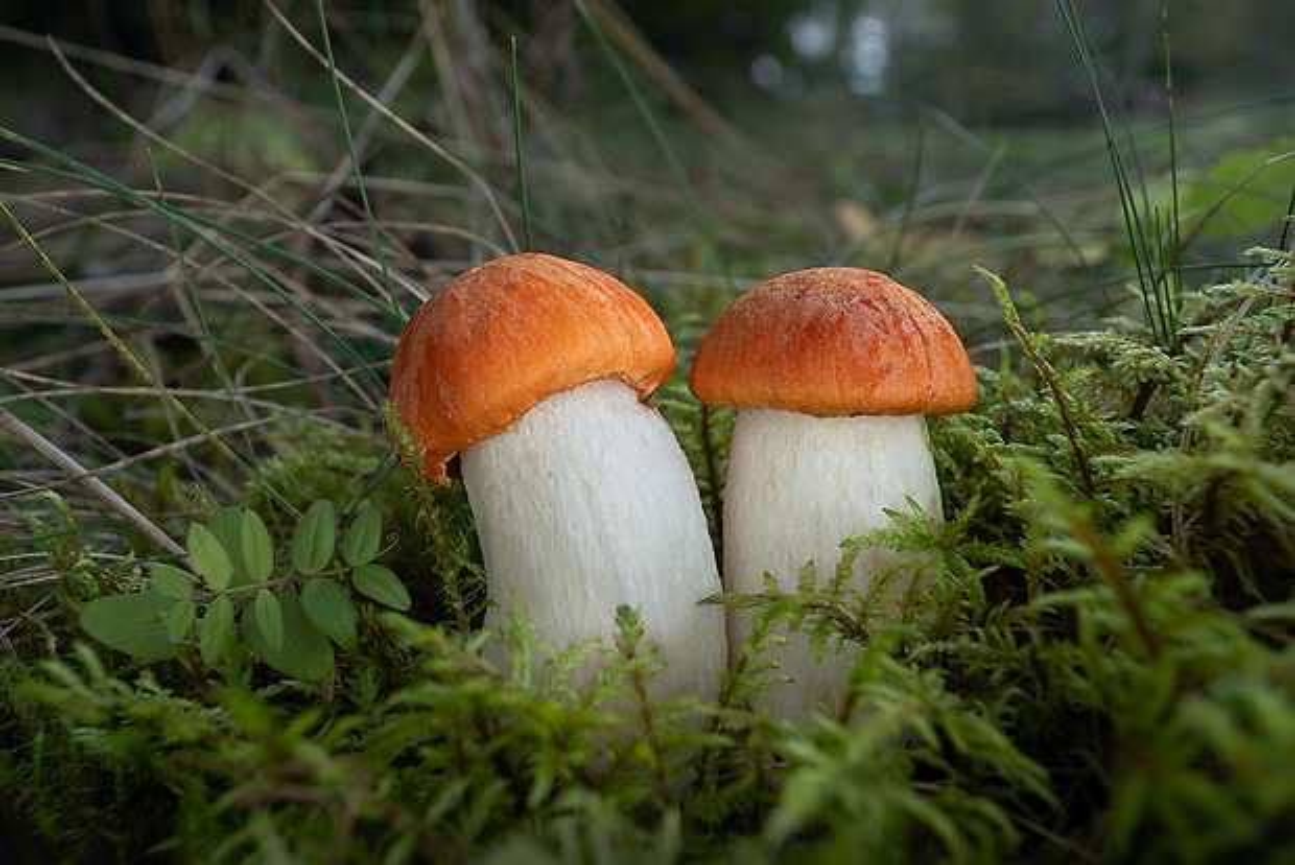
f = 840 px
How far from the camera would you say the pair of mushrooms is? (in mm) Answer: 159 mm
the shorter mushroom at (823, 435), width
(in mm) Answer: 46 mm
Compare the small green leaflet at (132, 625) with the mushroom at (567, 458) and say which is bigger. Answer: the mushroom
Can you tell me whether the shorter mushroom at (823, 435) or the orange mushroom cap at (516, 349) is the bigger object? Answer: the shorter mushroom
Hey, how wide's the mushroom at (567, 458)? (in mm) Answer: 45 mm
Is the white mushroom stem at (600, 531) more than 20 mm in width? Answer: yes
